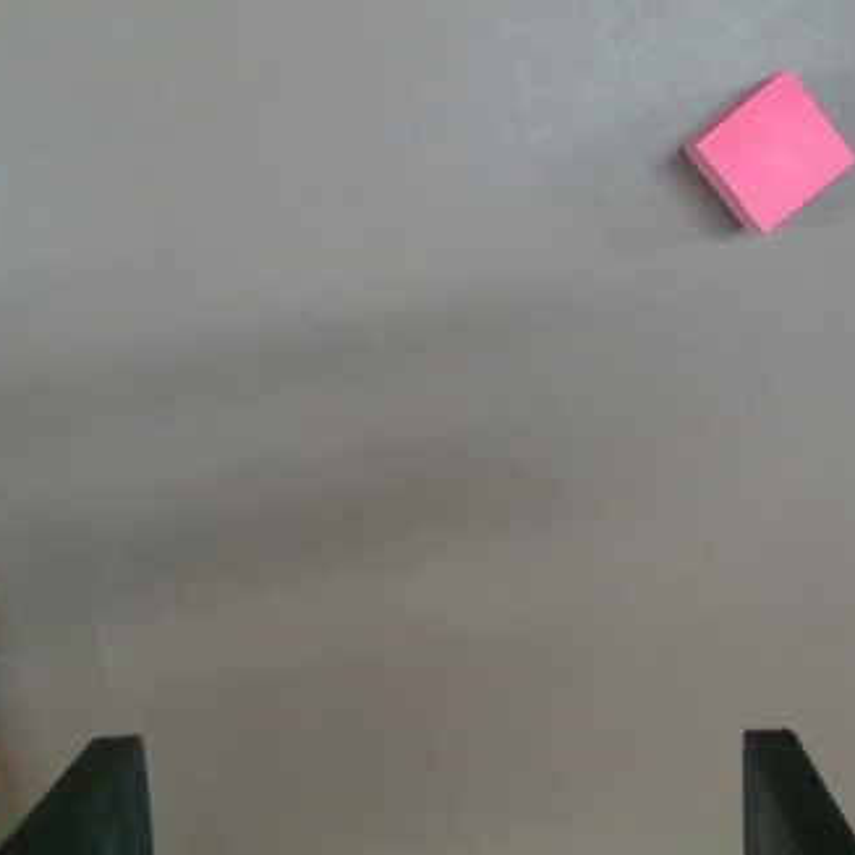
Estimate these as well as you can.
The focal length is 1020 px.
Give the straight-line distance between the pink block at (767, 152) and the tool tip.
About 41.3 cm.

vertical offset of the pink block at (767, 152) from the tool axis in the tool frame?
Up: 13.2 cm.

